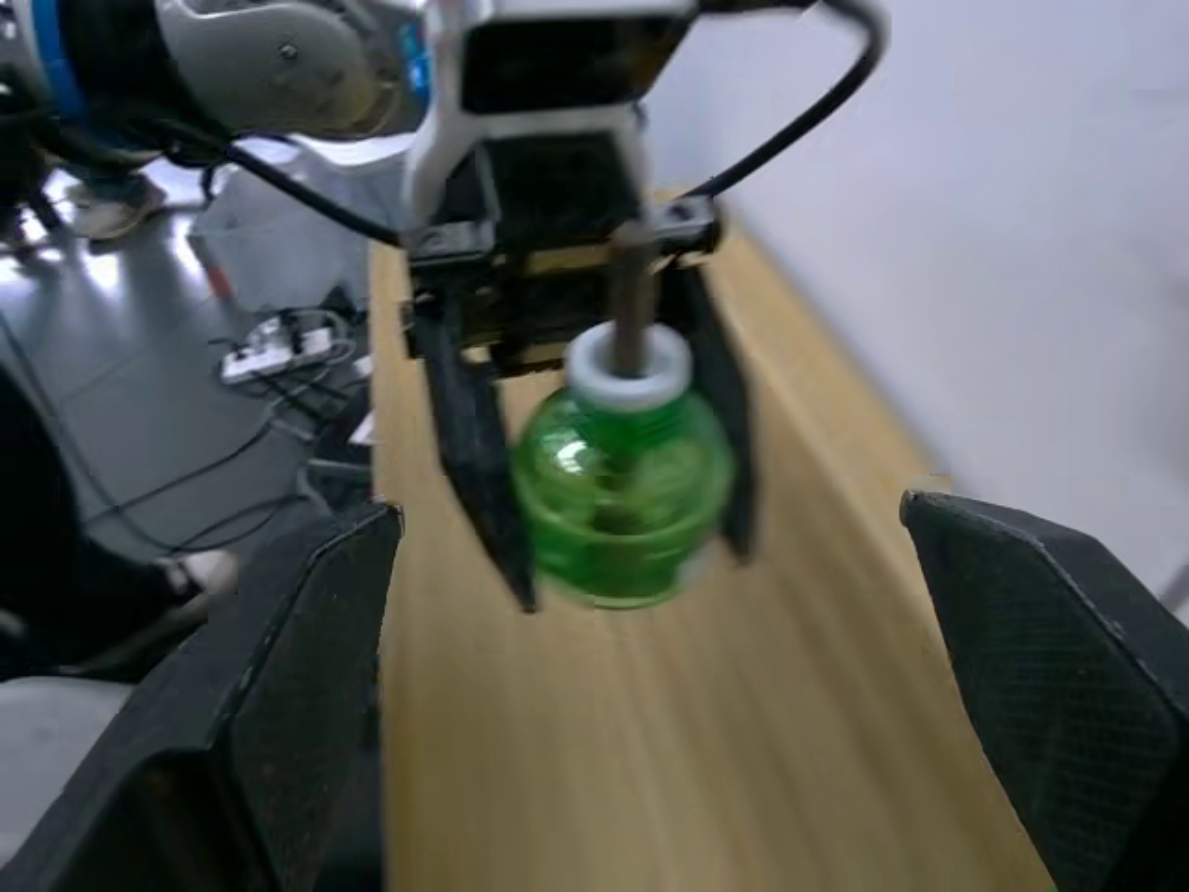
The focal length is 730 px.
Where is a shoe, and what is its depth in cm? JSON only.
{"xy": [205, 577], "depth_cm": 106.3}
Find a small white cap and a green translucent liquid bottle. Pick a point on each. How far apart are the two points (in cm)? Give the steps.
Small white cap: at (591, 380), depth ≈ 13.3 cm
Green translucent liquid bottle: at (621, 463), depth ≈ 13.8 cm
Gap across the image ≈ 1.6 cm
Depth gap = 13.8 - 13.3 = 0.5 cm
Straight-line distance = √(gap across the image² + depth gap²) = √(1.6² + 0.5²) = 1.7 cm
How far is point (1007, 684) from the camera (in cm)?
7.9
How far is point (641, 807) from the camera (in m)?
0.263
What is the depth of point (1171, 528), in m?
0.266
